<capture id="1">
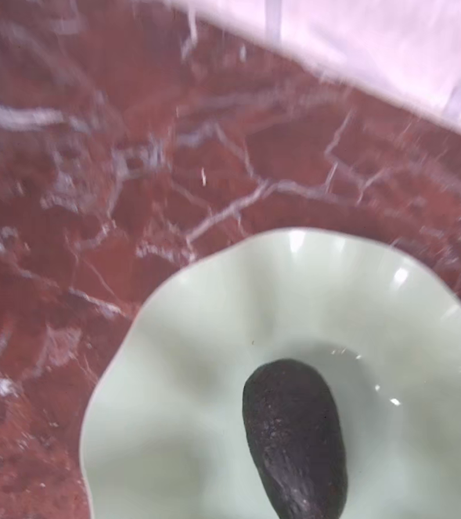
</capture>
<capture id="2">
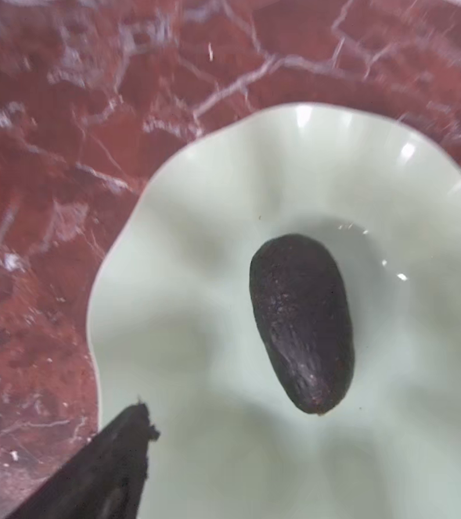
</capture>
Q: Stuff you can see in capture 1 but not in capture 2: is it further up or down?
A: up
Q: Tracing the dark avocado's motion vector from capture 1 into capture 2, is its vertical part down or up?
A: up
